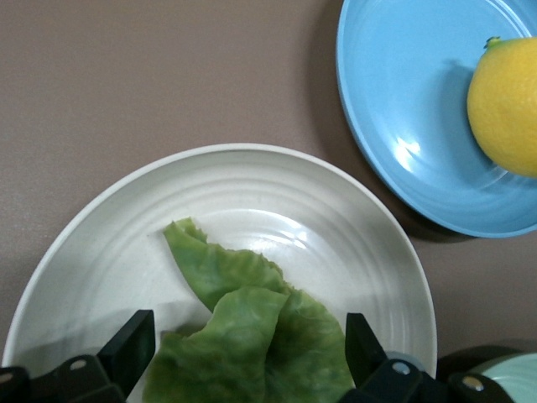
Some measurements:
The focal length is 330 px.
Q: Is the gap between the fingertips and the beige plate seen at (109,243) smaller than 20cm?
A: yes
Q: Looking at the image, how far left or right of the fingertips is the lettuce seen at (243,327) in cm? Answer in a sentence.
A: The left/right gap between the gripper fingers and the lettuce seen at (243,327) measures 0.2cm to the left.
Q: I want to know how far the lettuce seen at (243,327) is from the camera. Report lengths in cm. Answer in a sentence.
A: The distance from the camera to the lettuce seen at (243,327) is 14.4cm.
